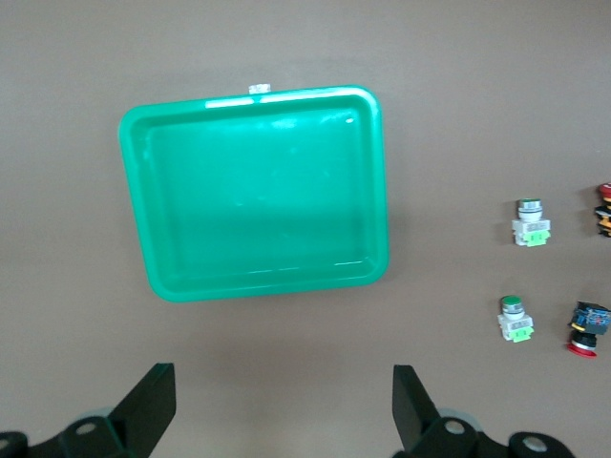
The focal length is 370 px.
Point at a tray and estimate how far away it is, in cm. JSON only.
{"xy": [258, 190], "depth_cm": 51.0}
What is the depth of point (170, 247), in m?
0.525
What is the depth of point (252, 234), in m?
0.524
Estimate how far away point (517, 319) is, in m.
0.539
